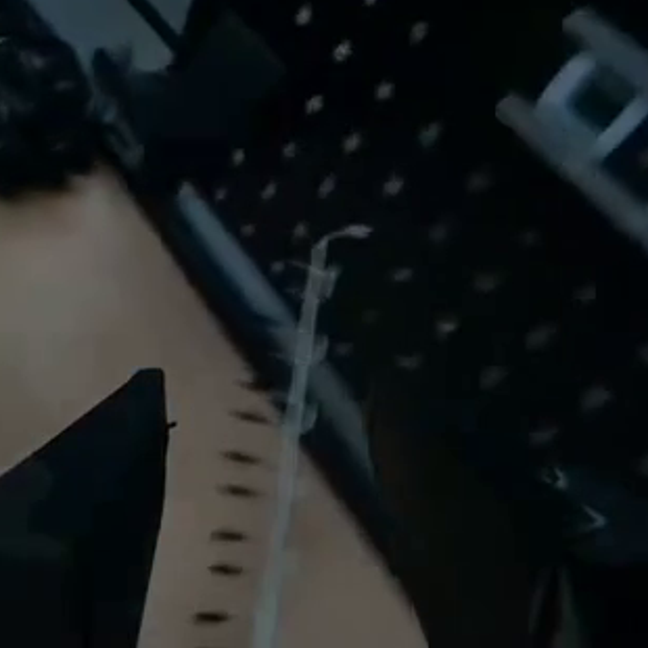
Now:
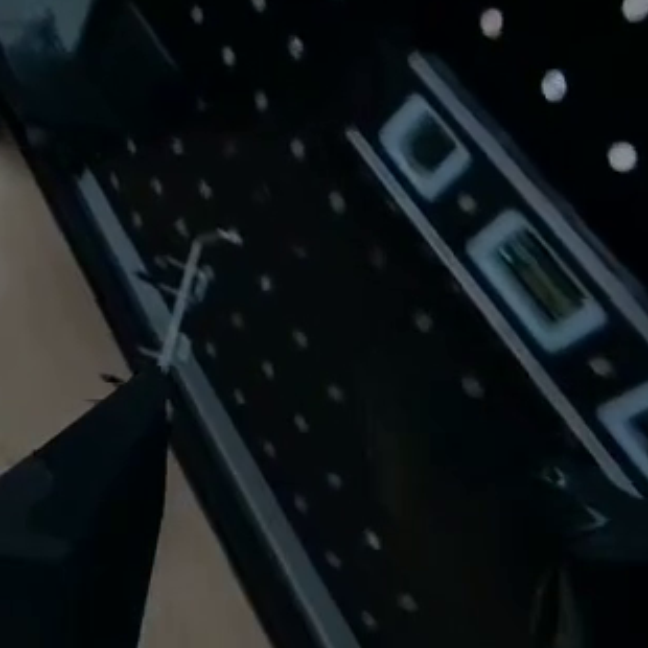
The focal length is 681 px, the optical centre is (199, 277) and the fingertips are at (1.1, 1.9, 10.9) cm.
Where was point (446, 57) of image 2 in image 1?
[606, 13]
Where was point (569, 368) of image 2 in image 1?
out of view
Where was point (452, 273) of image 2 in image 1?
[630, 235]
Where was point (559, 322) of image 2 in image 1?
out of view
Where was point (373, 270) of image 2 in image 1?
[526, 248]
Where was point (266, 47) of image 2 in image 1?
[384, 37]
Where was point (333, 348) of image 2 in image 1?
[486, 331]
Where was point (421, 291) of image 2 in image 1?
[588, 260]
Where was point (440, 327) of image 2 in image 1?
[610, 295]
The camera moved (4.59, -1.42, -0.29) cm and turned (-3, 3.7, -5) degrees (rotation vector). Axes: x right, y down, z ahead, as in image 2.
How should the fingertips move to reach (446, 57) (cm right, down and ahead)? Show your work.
Same point in image 1: (606, 13)
Lens distortion: small
Without the rotation = (606, 13) rotated by (3, -3.7, 5) degrees = (578, 16)
Shift in x = 578 - 446 = 132 px
Pixels from centre = 578 - 199 = 379 px
Depth = (focal length * move right - pixels from centre * move ahead) / shift = (681 * 4.59 - 379 * (-0.29)) / 132 = (3125.79 - (-109.91)) / 132 = 3235.7 / 132 = 24.5 cm
Right of the camera = (x - centre x) * depth / focal length = (446 - 199) * 24.5 / 681 = 8.9 cm
Down from the camera = (y - centre y) * depth / focal length = (57 - 277) * 24.5 / 681 = -7.9 cm
From the fingertips = (right, down, depth) - fingertips = (8.9, -7.9, 24.5) - (1.1, 1.9, 10.9) = (7.8, -9.8, 13.6) cm
Would closing now pinch that exact spot? no
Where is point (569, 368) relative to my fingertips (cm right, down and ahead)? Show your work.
Same point in image 1: out of view, so can't triangulate
Estimated depth: about 21.2 cm
Right of the camera: about 11.7 cm
Down from the camera: about 2.9 cm
From the fingertips = (right, down, depth) - fingertips = (11.7, 2.9, 21.2) - (1.1, 1.9, 10.9) = (10.6, 1.0, 10.3) cm
Would closing now pinch that exact spot? no
